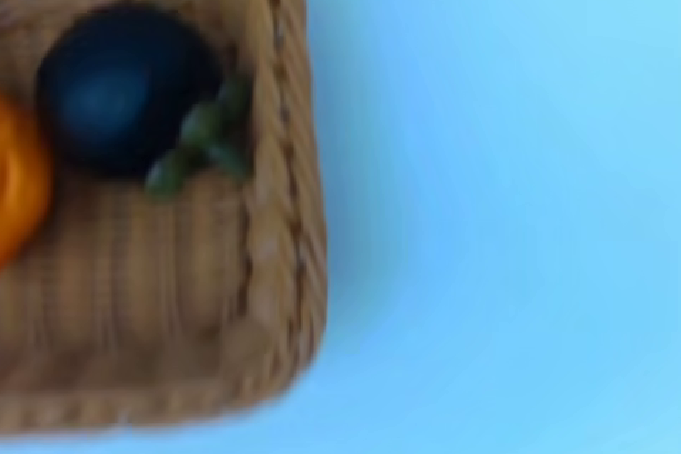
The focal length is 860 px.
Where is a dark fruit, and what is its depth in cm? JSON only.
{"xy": [124, 90], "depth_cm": 28.9}
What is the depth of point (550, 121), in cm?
34.5
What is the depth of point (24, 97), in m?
0.329
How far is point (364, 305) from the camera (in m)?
0.341
